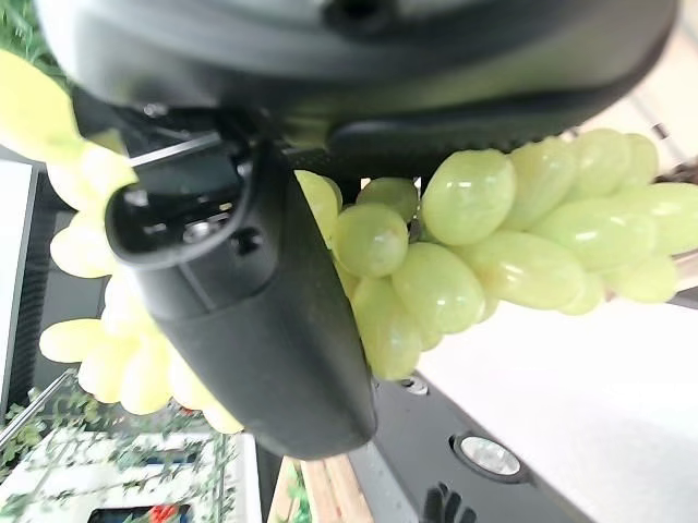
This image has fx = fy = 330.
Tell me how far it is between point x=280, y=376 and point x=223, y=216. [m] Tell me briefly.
The estimated distance from point x=223, y=216 to point x=280, y=376 is 0.034 meters.
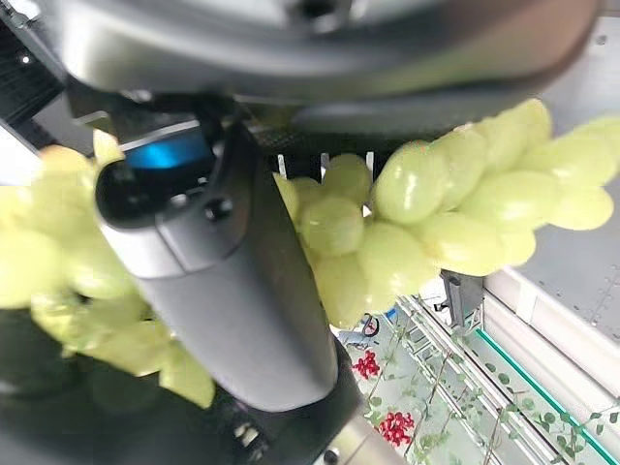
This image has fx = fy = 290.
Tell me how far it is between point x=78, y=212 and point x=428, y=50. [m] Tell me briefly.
The estimated distance from point x=428, y=50 to point x=78, y=212 is 0.105 meters.
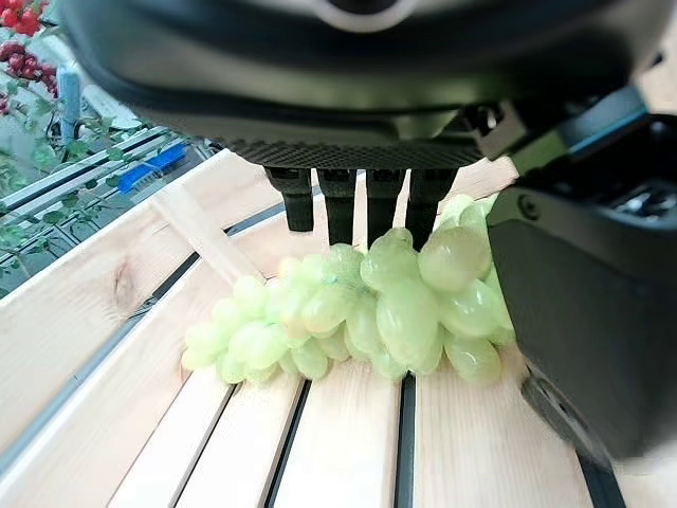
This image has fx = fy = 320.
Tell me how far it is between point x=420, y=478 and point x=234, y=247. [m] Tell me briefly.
The estimated distance from point x=234, y=247 to point x=420, y=478 is 0.281 meters.
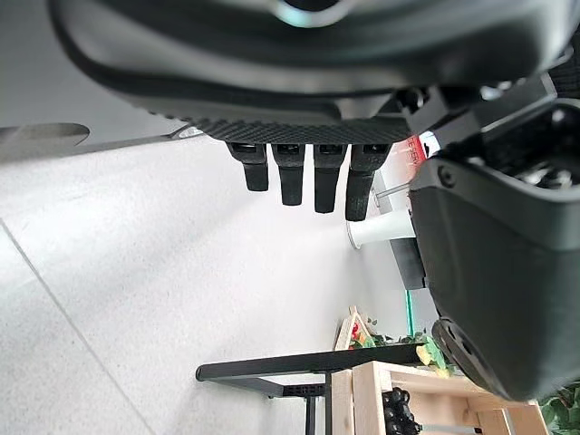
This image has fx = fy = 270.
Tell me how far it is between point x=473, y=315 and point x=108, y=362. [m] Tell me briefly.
The estimated distance from point x=108, y=362 to point x=473, y=315 is 0.573 meters.
